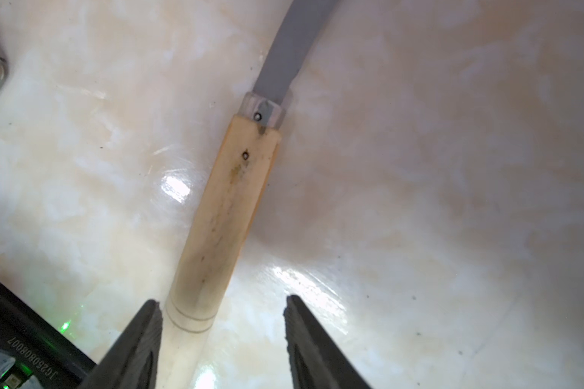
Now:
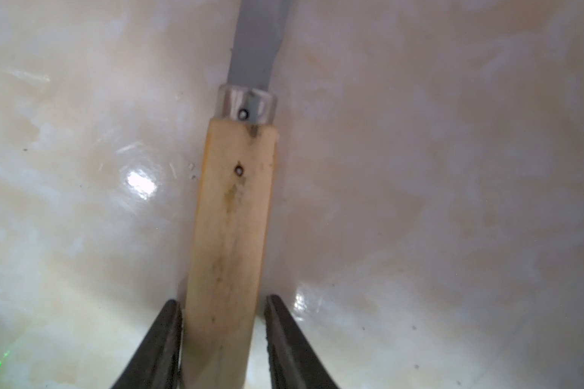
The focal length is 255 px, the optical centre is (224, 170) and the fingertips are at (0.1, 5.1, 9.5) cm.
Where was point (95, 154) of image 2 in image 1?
[150, 150]
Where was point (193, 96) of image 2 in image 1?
[222, 104]
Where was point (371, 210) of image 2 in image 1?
[368, 193]
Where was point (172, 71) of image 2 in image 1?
[207, 86]
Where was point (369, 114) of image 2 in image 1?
[363, 114]
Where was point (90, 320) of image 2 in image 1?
[143, 280]
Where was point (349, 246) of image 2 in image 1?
[351, 224]
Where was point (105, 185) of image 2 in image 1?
[157, 174]
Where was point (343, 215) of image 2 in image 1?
[345, 197]
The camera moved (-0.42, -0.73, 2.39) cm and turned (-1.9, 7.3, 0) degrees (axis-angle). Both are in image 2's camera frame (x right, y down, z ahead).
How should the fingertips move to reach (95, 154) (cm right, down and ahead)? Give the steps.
In image 1: (150, 150)
Lens distortion: small
Corrected for the turn = (150, 150) rotated by (1.9, -7.3, 0) degrees = (113, 140)
Disparity in x = 113 - 95 = 18 px
Pixels from centre = 113 - 224 = -111 px
Depth = (focal length * move right - pixels from centre * move ahead) / disparity = (255 * (-0.42) - (-111) * 2.39) / 18 = (-107.1 - (-265.29)) / 18 = 158.19 / 18 = 8.8 cm
Right of the camera = (x - centre x) * depth / focal length = (95 - 224) * 8.8 / 255 = -4.5 cm
Down from the camera = (y - centre y) * depth / focal length = (154 - 170) * 8.8 / 255 = -0.6 cm
Offset = (right, down, depth) - fingertips = (-4.5, -0.6, 8.8) - (0.1, 5.1, 9.5) = (-4.6, -5.7, -0.7) cm
If I closed now, would that point be between the fingertips? no
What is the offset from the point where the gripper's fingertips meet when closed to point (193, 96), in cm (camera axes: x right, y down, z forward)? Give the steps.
In image 1: (222, 104)
Lens distortion: small
Corrected for the turn = (222, 104) rotated by (1.9, -7.3, 0) degrees = (189, 94)
Disparity in x = 189 - 193 = -4 px, too small to triangulate
Depth ≈ 8.1 cm
Right of the camera ≈ -1.0 cm
Down from the camera ≈ -2.2 cm
Offset = (right, down, depth) - fingertips = (-1.0, -2.2, 8.1) - (0.1, 5.1, 9.5) = (-1.1, -7.3, -1.4) cm
If I closed now, would that point be between the fingertips? no
